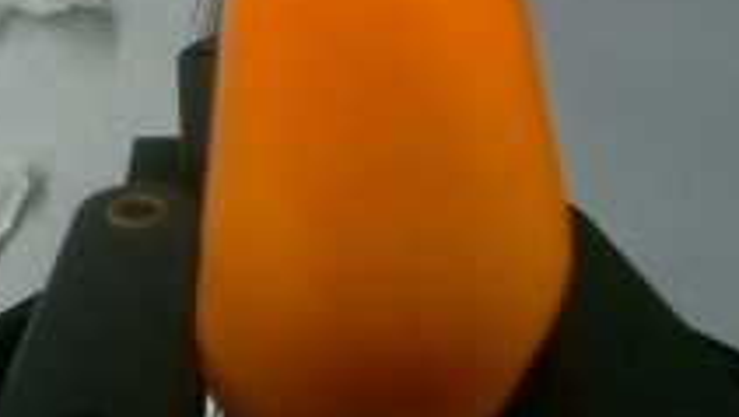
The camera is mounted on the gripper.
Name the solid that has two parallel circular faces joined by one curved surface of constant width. That solid is a cylinder.
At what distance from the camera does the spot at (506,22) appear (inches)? Approx. 3.0in.
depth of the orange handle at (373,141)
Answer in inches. Approx. 2.7in.
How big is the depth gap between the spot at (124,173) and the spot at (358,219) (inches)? Approx. 4.1in.
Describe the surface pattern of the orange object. Plain and smooth, no pattern
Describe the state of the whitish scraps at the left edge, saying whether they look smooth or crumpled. They look crumpled, with uneven edges.
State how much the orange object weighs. Can't tell from the photo
